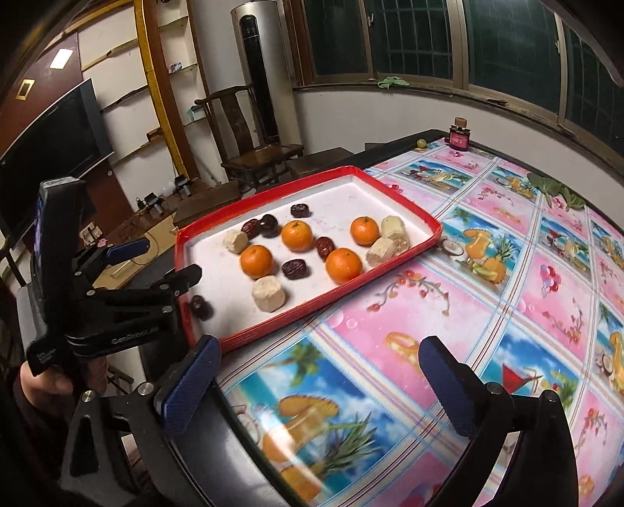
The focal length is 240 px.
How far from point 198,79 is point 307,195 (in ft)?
5.950

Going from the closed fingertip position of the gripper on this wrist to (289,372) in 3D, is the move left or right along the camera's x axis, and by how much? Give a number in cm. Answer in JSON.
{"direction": "left", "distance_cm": 2.6}

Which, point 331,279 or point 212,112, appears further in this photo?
point 212,112

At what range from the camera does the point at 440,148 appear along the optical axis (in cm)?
51.5

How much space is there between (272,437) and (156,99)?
6.815 feet

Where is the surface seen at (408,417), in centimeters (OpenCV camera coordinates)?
(7.0, 11.5, 15.0)

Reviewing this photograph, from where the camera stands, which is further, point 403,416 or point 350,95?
point 350,95

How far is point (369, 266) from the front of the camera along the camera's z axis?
0.258m

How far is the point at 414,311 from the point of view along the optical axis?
8.56 inches

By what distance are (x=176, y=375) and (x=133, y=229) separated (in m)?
1.844

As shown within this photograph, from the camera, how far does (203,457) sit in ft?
0.442

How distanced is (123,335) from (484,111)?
1.522 meters

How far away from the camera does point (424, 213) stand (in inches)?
10.82

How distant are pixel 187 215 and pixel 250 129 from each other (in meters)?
0.990

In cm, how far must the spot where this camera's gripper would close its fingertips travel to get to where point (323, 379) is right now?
7.8

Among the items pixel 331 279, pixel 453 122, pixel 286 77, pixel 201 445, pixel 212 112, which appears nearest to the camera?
pixel 201 445

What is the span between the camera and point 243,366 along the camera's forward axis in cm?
19.7

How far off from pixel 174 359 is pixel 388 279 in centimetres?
24.3

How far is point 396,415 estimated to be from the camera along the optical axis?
6.04 inches

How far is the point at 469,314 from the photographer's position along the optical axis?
203 mm

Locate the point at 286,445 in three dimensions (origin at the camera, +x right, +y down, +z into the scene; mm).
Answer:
(-25, 135, 145)

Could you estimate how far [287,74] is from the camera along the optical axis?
1.453 m

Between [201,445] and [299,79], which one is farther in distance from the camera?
[299,79]

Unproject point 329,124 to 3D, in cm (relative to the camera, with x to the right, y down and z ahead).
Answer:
(9.0, -115.9, 169.2)

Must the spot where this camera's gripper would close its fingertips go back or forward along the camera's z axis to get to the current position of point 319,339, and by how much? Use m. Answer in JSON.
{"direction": "forward", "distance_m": 0.082}

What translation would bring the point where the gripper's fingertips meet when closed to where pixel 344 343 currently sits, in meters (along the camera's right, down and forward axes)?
(0.022, 0.030, 0.075)

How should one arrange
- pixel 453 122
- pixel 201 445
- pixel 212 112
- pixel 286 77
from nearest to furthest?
pixel 201 445, pixel 453 122, pixel 212 112, pixel 286 77
